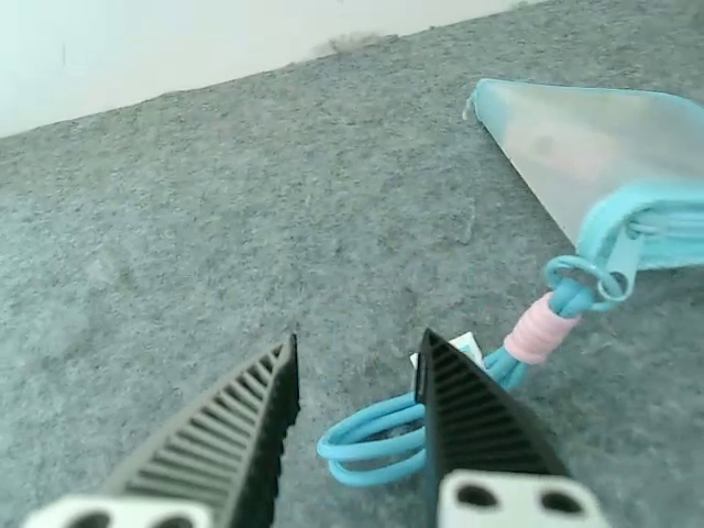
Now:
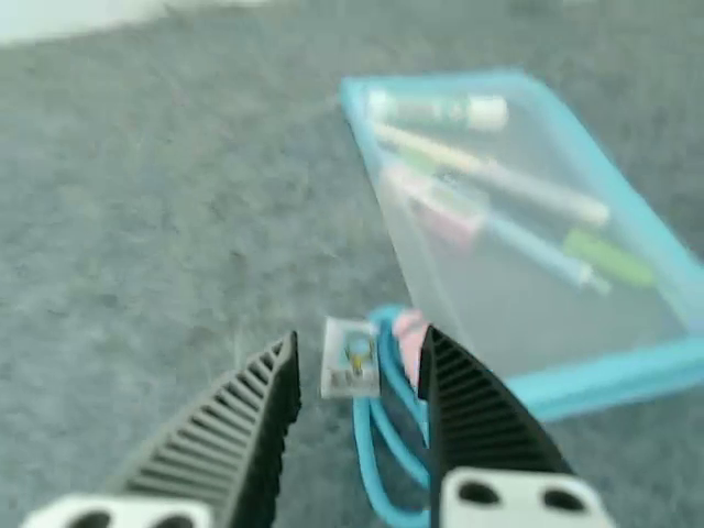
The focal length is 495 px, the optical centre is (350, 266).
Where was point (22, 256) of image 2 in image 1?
[220, 283]
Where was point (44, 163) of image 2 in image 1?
[233, 197]
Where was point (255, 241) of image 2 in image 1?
[425, 275]
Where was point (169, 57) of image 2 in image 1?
[335, 93]
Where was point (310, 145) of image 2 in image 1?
[476, 177]
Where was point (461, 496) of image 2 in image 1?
on the gripper
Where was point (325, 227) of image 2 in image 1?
[495, 262]
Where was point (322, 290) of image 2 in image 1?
[496, 329]
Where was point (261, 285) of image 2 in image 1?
[433, 320]
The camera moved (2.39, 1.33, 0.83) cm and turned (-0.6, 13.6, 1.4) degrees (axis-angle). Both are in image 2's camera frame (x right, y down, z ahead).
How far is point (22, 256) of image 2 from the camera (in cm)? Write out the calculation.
In image 1: (220, 283)
Lens distortion: small
Corrected for the turn = (220, 283) rotated by (0.6, -13.6, -1.4) degrees = (84, 284)
Parallax in x = 84 - 22 = 62 px
Pixels from centre = 84 - 350 = -266 px
Depth = (focal length * move right - pixels from centre * move ahead) / parallax = (495 * 2.39 - (-266) * 0.83) / 62 = (1183.05 - (-220.78)) / 62 = 1403.83 / 62 = 22.6 cm
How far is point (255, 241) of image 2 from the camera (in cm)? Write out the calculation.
In image 1: (425, 275)
Lens distortion: small
Corrected for the turn = (425, 275) rotated by (0.6, -13.6, -1.4) degrees = (307, 269)
Parallax in x = 307 - 255 = 52 px
Pixels from centre = 307 - 350 = -43 px
Depth = (focal length * move right - pixels from centre * move ahead) / parallax = (495 * 2.39 - (-43) * 0.83) / 52 = (1183.05 - (-35.69)) / 52 = 1218.74 / 52 = 23.4 cm
